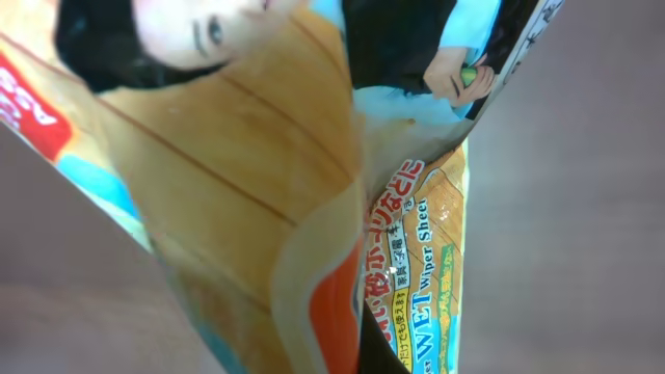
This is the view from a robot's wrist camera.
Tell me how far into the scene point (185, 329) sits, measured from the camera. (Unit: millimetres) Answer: ~236 millimetres
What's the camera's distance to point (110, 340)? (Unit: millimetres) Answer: ~243 millimetres
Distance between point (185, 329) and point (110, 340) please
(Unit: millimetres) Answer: ~59 millimetres
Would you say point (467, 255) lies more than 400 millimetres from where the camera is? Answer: no
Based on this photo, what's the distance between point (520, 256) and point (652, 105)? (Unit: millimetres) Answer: ~121 millimetres
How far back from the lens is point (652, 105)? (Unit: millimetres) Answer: ~204 millimetres
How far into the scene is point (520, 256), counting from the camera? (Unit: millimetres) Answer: ~211 millimetres
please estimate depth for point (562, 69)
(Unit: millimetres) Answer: ~210 millimetres
